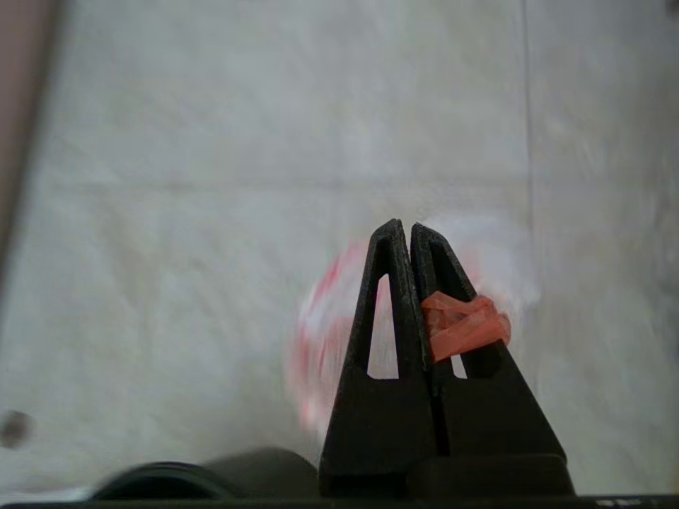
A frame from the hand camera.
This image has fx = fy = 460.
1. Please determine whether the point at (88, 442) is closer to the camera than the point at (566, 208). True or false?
False.
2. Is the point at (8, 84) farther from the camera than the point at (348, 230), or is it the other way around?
The point at (8, 84).
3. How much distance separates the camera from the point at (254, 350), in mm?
Approx. 716 mm.
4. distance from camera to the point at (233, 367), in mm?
Approx. 725 mm.
